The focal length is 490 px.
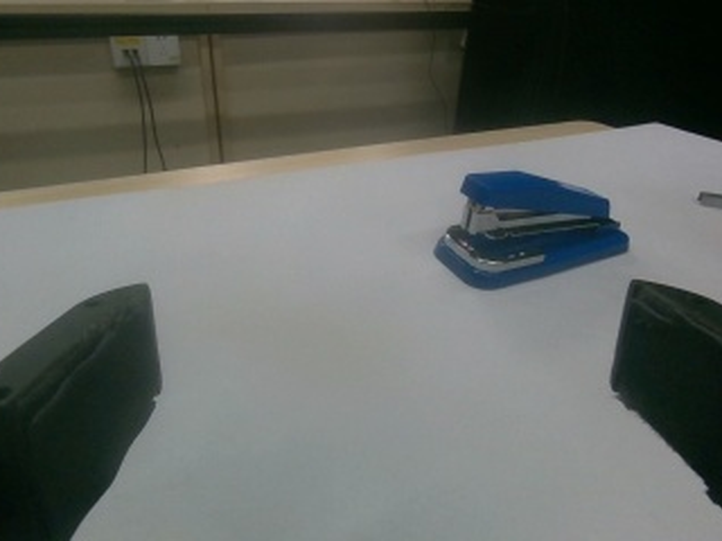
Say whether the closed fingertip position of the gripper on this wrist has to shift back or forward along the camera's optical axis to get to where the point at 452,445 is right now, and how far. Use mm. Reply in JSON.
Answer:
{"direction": "forward", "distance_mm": 88}

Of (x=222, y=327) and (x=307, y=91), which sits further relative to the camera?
(x=307, y=91)

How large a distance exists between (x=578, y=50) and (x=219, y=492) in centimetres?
125.5

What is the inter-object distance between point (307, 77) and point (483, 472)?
1.553m

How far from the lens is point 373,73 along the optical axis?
65.63 inches

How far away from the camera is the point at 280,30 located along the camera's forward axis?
142.4cm

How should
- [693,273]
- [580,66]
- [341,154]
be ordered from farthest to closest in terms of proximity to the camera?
[580,66] > [341,154] > [693,273]

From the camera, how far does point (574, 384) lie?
0.236 meters

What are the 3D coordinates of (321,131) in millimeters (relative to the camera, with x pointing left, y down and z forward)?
(137, -475, 1671)

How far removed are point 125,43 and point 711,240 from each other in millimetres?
1347

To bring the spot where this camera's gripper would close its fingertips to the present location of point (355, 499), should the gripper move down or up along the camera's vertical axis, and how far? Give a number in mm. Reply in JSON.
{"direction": "down", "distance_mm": 76}

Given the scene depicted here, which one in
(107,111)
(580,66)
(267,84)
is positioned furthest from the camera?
(267,84)

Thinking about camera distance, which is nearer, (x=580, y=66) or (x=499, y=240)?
(x=499, y=240)

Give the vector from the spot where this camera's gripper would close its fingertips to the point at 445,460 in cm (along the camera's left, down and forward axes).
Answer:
(-2.9, 6.8, 8.1)

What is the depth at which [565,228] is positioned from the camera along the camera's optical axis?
327mm

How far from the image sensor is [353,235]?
1.145 ft

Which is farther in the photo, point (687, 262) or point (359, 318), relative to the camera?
point (687, 262)

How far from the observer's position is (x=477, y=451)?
200 millimetres

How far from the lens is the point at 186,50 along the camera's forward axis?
133.3 centimetres

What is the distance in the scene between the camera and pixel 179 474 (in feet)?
0.595

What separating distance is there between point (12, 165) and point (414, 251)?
1.325 meters

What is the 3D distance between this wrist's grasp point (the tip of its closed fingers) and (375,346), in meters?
0.141

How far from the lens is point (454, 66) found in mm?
1824

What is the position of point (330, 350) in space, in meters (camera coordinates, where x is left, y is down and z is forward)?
(0.016, 0.040, 0.246)

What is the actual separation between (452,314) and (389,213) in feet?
0.425

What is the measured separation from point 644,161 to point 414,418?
1.424 feet

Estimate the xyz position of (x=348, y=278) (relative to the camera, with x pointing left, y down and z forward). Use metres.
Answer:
(0.008, 0.005, 0.302)
